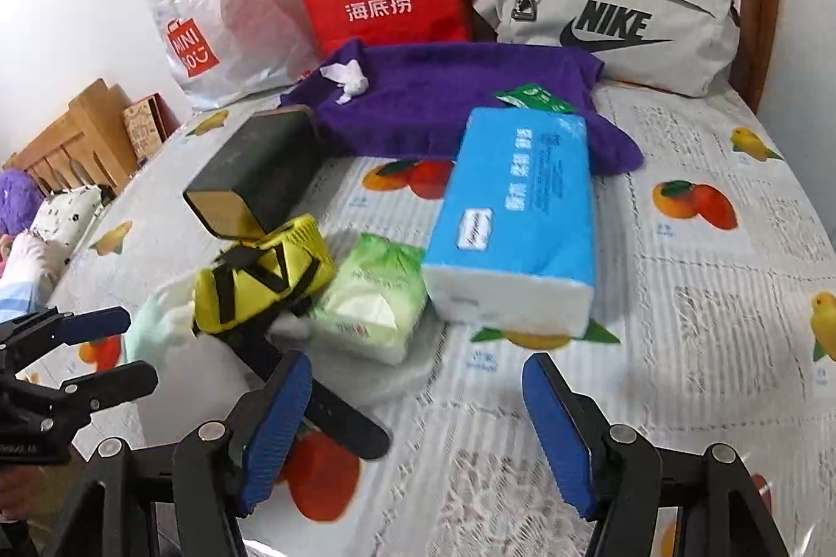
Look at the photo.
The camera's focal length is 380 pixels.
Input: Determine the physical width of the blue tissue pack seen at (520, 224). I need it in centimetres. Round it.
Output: 9 centimetres
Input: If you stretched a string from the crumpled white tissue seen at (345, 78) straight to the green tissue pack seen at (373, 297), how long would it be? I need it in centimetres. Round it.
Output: 37 centimetres
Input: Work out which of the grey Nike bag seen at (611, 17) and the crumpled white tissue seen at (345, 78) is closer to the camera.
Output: the grey Nike bag
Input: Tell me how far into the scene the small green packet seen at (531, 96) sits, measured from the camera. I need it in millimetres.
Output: 349 millimetres
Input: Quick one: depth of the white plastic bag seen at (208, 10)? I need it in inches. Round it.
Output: 15 inches
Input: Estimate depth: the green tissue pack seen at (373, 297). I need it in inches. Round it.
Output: 8 inches
